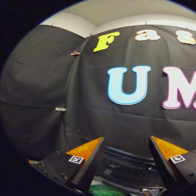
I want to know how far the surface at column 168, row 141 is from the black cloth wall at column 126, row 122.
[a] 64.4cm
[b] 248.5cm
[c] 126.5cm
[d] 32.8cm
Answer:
d
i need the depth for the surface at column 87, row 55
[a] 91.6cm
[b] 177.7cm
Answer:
a
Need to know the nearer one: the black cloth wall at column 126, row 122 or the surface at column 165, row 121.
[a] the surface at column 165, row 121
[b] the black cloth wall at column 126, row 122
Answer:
a
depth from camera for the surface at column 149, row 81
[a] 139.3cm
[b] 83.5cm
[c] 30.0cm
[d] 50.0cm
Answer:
d
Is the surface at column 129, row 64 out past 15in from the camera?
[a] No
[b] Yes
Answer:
b
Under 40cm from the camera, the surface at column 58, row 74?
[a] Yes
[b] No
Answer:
b
